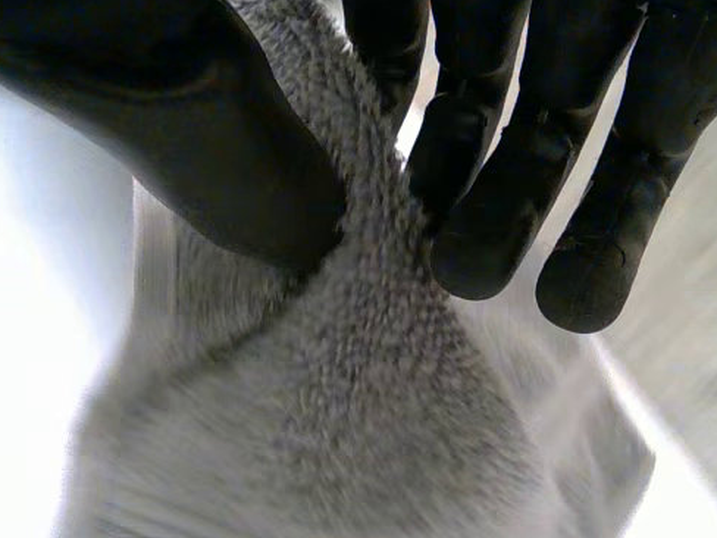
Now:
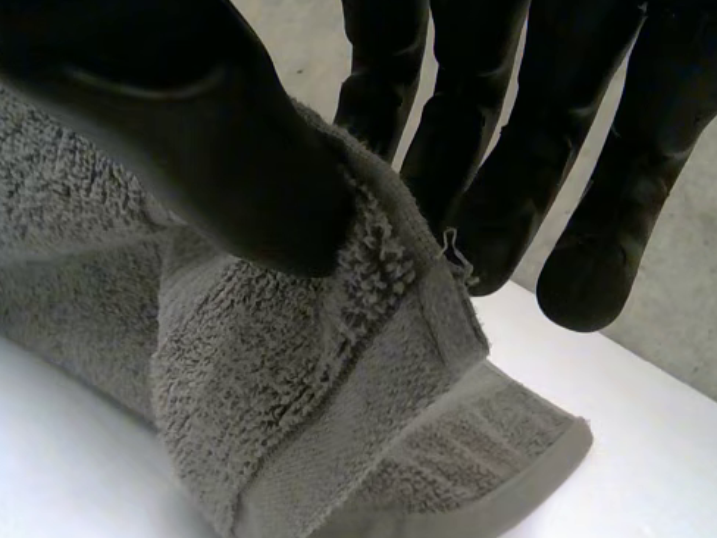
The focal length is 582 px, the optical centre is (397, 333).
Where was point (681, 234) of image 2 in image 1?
out of view
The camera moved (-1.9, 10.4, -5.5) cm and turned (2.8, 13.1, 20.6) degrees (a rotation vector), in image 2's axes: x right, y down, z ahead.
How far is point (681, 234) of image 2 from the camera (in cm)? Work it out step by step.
Same point in image 1: out of view, so can't triangulate
Depth by eye ≈ 60.4 cm
